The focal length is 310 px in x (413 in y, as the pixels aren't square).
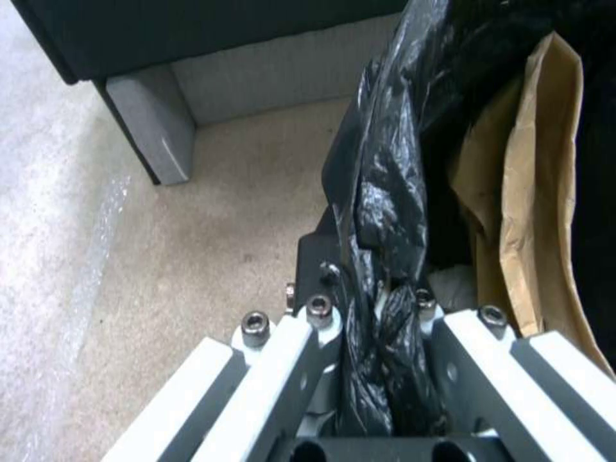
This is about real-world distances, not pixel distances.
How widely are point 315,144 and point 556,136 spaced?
1.320ft

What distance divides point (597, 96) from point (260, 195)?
0.41 m

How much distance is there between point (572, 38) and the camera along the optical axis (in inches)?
6.50

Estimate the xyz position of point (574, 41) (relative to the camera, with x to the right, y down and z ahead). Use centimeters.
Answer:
(14.6, -7.9, 16.7)

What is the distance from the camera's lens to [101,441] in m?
0.36

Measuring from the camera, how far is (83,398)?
1.271 feet

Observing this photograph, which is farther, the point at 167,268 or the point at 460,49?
the point at 167,268

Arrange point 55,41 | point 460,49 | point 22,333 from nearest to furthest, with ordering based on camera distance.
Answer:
1. point 460,49
2. point 55,41
3. point 22,333

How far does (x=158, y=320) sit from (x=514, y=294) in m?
0.41

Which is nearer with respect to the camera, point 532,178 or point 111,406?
point 532,178

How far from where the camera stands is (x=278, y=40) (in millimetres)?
484

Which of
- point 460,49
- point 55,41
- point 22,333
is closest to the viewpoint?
point 460,49

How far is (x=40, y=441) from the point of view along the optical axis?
0.37 metres

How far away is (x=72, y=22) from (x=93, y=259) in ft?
0.87

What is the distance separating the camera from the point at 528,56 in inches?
6.53

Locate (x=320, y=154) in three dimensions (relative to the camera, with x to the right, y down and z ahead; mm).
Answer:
(23, -102, 538)

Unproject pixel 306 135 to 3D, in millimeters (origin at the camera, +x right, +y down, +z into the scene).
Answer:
(-2, -133, 563)

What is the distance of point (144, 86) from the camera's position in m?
0.42

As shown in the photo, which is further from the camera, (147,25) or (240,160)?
(240,160)

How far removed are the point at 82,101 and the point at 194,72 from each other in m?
0.37

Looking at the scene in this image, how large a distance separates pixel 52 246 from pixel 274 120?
1.340 ft

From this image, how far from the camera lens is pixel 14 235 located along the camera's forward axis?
529 millimetres

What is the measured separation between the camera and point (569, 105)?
0.17 meters
